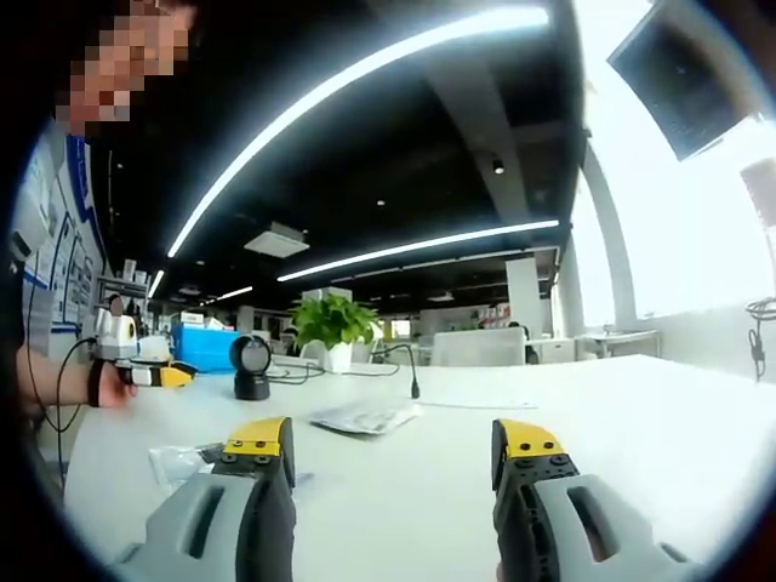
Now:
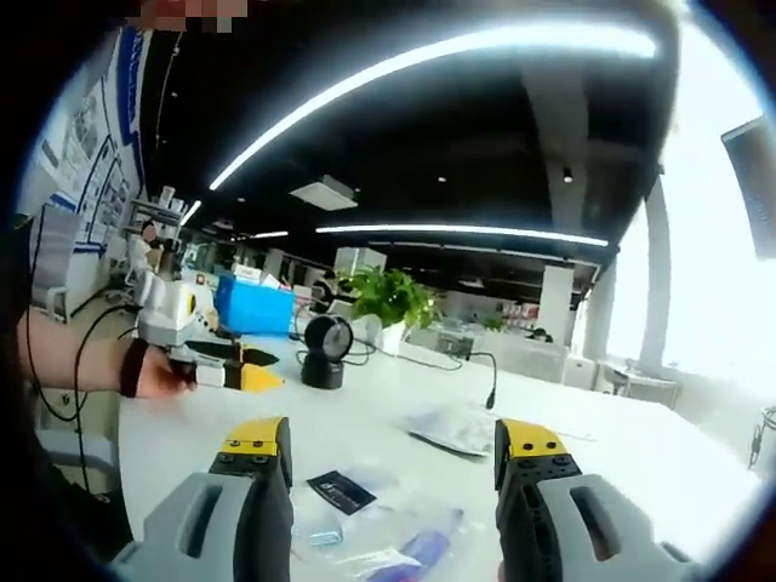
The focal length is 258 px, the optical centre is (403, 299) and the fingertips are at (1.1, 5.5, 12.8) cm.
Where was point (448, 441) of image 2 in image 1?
[340, 425]
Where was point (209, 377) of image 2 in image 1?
[140, 378]
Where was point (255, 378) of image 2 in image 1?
[169, 375]
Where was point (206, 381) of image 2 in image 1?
[139, 381]
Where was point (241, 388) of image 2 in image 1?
[162, 385]
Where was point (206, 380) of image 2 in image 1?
[138, 380]
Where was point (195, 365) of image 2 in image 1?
[131, 369]
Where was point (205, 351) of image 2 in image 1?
[141, 362]
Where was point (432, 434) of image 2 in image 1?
[328, 420]
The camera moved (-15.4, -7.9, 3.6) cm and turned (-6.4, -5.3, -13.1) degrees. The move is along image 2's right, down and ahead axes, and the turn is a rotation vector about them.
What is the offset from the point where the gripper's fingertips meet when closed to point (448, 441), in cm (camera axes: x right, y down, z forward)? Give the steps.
Same point in image 1: (340, 425)
Lens distortion: too large to triangulate
Estimated depth ≈ 31.6 cm
Right of the camera ≈ 6.2 cm
Down from the camera ≈ 20.0 cm
From the fingertips = (right, down, depth) - fingertips = (6.2, 20.0, 31.6) - (1.1, 5.5, 12.8) = (5.1, 14.5, 18.8) cm
Between the fingers? no
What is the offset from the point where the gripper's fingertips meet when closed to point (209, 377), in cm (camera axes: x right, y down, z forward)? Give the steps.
Same point in image 1: (140, 378)
Lens distortion: too large to triangulate
Estimated depth ≈ 19.9 cm
Right of the camera ≈ -19.9 cm
Down from the camera ≈ 8.1 cm
From the fingertips = (right, down, depth) - fingertips = (-19.9, 8.1, 19.9) - (1.1, 5.5, 12.8) = (-21.0, 2.6, 7.1) cm
Between the fingers? no
